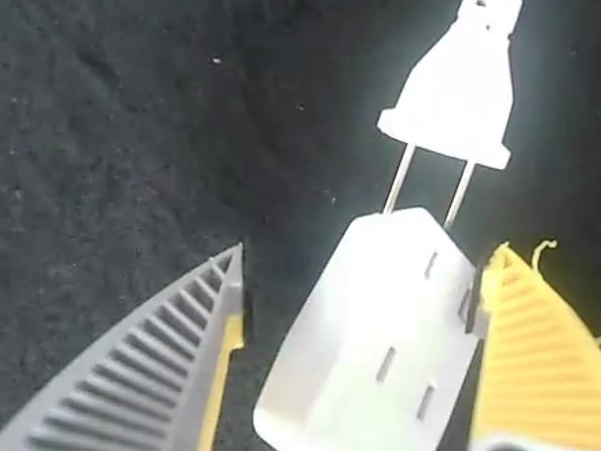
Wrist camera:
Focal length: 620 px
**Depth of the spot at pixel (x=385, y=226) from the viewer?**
126 millimeters

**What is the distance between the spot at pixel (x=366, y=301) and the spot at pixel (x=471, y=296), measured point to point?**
20 millimeters

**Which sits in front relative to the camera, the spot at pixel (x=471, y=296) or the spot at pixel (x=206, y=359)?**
the spot at pixel (x=206, y=359)

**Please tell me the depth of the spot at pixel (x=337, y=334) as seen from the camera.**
121 millimeters

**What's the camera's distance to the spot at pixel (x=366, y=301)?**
122 millimeters

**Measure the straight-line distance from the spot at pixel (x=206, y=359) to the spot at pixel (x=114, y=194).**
46 millimeters

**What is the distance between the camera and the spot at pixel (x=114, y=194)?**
128 millimeters

